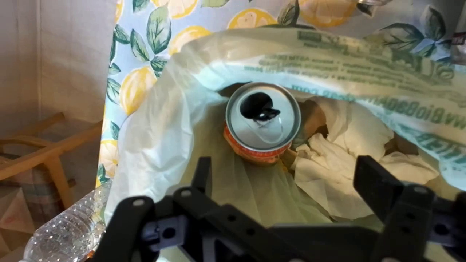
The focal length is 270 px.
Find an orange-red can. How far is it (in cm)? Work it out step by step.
Location: (263, 122)
Endpoints: (226, 110), (297, 134)
Span in the image = sqrt((297 - 226)**2 + (134 - 110)**2) = 75 px
Real span ~ 5.0 cm
Depth = focal length * real span / span in the image = 270 * 5.0 / 75 = 18.0 cm
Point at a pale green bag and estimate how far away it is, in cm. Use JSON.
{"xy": [153, 131], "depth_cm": 14.5}
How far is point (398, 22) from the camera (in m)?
0.28
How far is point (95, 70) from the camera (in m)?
1.25
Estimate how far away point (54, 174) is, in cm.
102.0
